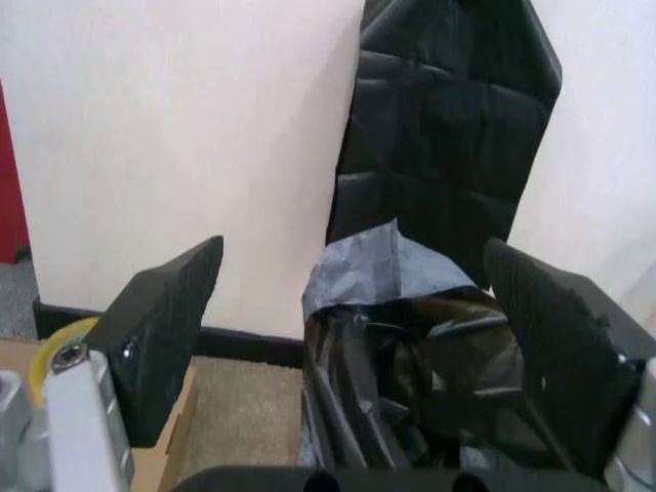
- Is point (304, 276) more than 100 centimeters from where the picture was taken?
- No
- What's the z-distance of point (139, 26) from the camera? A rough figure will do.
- 43 centimeters
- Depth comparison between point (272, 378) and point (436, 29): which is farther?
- Point (272, 378)
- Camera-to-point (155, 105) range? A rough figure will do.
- 47 centimeters
